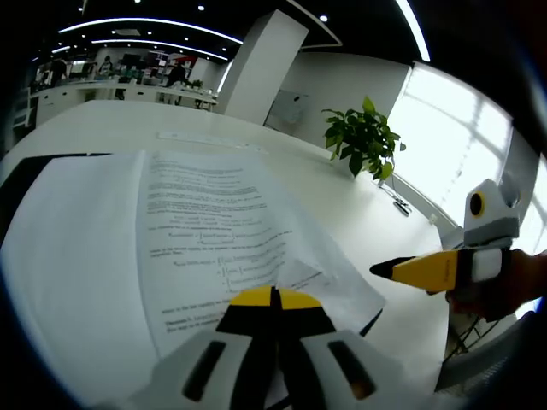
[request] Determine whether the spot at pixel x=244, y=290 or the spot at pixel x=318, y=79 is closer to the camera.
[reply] the spot at pixel x=244, y=290
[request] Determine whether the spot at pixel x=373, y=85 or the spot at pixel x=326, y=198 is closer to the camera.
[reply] the spot at pixel x=326, y=198
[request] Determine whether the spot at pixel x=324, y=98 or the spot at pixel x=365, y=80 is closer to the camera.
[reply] the spot at pixel x=365, y=80
